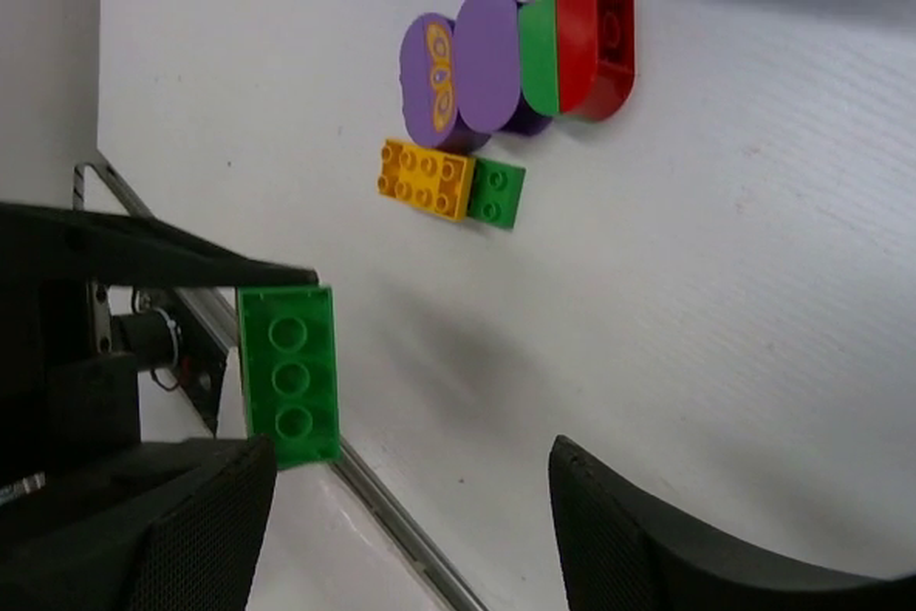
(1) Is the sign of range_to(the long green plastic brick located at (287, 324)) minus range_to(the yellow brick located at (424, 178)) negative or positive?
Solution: negative
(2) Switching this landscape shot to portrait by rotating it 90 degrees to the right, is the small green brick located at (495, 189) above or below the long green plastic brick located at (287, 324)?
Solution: below
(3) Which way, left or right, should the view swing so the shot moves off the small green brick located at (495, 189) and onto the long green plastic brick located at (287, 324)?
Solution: left
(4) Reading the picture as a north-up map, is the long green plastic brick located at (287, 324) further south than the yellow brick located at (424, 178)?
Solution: yes
